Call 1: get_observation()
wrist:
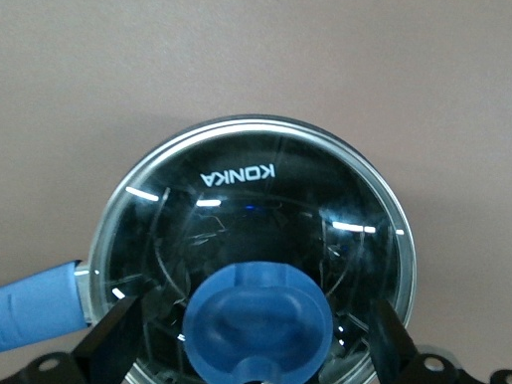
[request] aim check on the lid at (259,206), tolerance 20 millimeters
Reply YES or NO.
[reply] NO
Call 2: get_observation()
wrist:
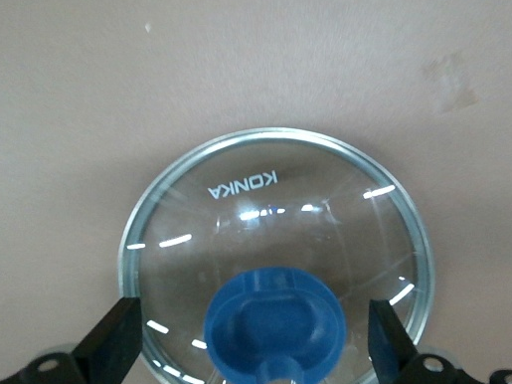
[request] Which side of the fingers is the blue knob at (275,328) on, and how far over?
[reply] 8 millimeters to the right
